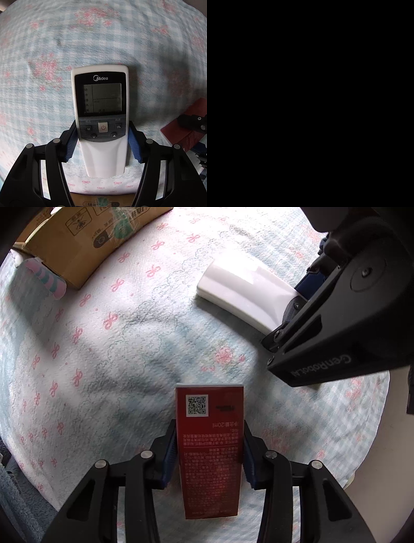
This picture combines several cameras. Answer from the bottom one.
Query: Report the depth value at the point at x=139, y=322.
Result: ~11.4 centimetres
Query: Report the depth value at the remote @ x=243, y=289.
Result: ~10.9 centimetres
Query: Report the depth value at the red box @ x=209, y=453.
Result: ~9.0 centimetres
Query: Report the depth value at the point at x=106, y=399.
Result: ~11.1 centimetres
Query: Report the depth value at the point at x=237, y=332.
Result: ~12.3 centimetres
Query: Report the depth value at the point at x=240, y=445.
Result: ~9.2 centimetres
